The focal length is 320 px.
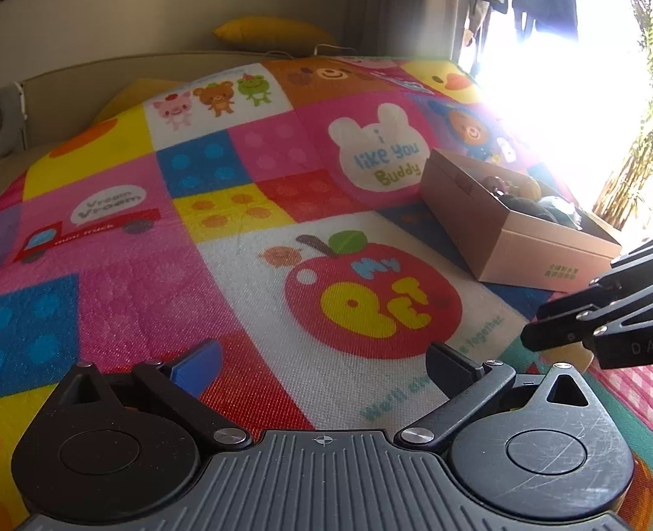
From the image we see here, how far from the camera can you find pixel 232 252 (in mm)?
237

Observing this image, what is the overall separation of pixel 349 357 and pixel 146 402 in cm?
11.2

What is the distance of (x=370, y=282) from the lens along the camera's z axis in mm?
231

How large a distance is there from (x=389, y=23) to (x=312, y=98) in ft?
1.943

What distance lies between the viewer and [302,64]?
45.3cm

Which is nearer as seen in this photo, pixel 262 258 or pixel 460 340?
pixel 460 340

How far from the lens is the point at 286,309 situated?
0.194 meters

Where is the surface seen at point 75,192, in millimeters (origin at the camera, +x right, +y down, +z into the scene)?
(-295, -86, 282)

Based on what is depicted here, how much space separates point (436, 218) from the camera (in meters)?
0.355

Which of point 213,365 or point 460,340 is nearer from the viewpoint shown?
point 213,365

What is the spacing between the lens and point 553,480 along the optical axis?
0.037 meters

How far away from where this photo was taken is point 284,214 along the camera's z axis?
0.303 m

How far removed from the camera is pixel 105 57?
2.699 ft

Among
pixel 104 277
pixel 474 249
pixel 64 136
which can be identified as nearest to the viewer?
pixel 104 277

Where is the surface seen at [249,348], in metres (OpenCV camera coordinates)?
(-0.041, 0.044, 0.163)

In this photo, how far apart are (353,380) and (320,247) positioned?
129 millimetres

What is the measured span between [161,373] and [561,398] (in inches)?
4.93

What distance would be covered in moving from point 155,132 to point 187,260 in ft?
0.790

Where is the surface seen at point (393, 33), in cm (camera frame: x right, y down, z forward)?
(19.1, -65.8, 71.3)

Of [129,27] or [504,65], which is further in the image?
[504,65]

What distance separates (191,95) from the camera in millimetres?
371

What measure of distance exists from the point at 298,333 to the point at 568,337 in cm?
17.4

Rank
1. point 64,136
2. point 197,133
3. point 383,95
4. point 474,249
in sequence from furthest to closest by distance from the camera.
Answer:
point 64,136, point 383,95, point 197,133, point 474,249
